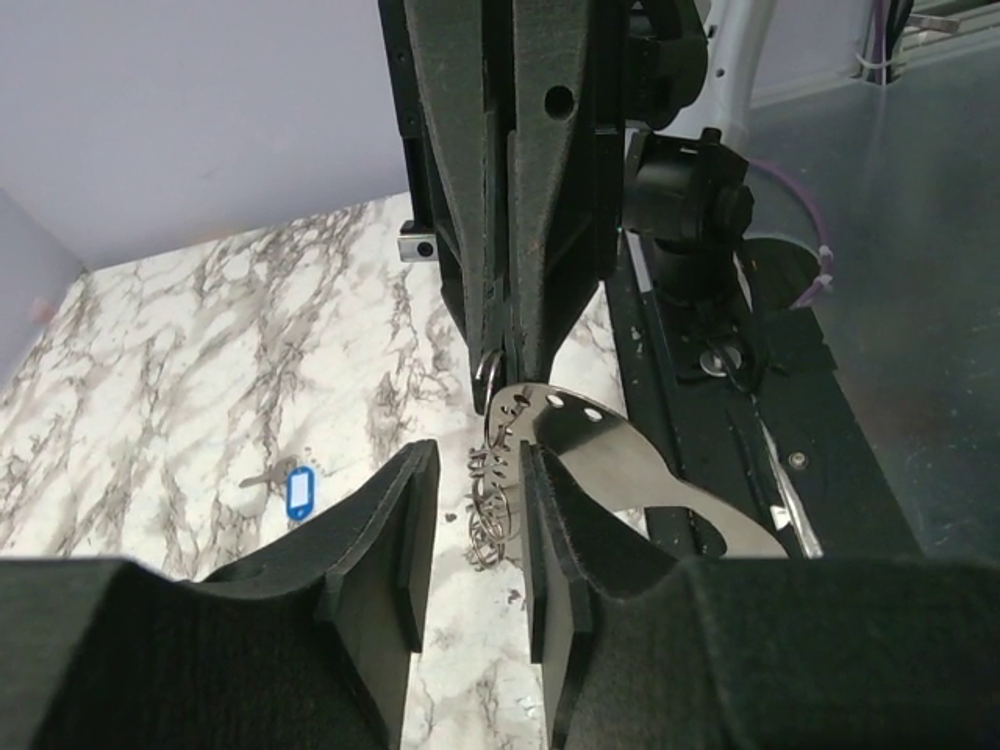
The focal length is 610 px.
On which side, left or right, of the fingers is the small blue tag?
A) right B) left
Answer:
B
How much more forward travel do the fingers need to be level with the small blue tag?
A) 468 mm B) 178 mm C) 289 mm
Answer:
B
